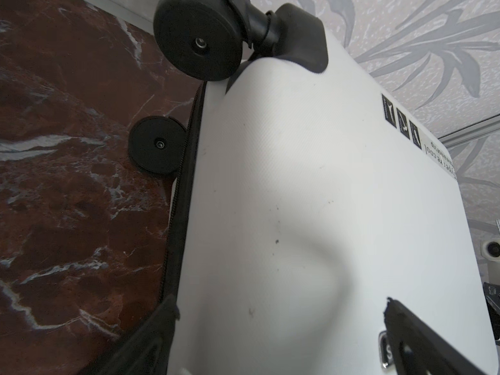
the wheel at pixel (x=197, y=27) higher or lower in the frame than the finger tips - higher
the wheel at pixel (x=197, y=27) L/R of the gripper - left
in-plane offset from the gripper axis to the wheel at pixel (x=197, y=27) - left 4.4 centimetres, up 11.0 centimetres
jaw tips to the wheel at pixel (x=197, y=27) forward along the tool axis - 8.1 centimetres
